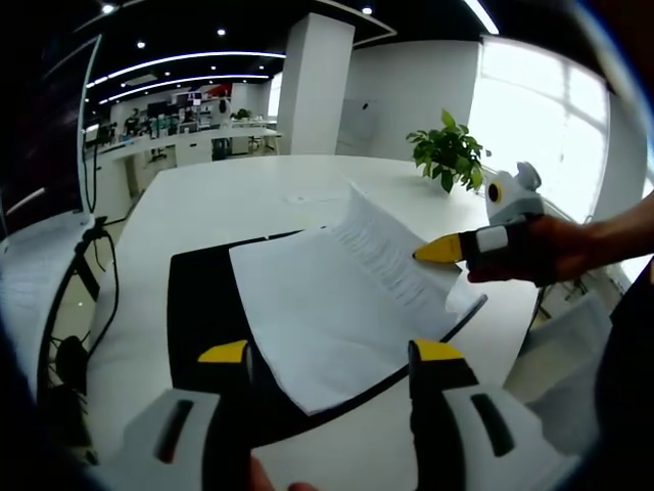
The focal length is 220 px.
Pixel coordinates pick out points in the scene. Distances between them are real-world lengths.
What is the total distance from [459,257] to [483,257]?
2.7 cm

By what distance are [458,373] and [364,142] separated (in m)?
3.51

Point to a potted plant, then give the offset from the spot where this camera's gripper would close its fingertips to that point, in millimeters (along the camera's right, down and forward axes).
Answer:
(449, 153), offset (509, -450, 641)

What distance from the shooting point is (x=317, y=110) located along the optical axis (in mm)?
2492

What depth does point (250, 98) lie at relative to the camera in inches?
218.50

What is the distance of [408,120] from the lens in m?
2.39

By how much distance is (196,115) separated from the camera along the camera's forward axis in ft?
10.50

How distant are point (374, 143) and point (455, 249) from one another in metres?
3.23

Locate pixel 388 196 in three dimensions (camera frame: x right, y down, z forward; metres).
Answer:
(0.197, -0.161, 0.680)

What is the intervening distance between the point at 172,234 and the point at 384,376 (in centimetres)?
44.9

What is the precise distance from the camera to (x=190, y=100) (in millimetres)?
3115

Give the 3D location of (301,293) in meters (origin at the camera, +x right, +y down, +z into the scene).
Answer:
(-0.037, 0.065, 0.288)

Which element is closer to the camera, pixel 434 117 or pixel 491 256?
pixel 491 256

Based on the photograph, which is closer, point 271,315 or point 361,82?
point 271,315

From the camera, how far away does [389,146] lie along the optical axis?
2767 mm

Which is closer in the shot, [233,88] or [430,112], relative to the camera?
[430,112]

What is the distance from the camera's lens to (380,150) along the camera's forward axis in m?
2.92

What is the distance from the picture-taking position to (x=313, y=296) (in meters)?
0.29
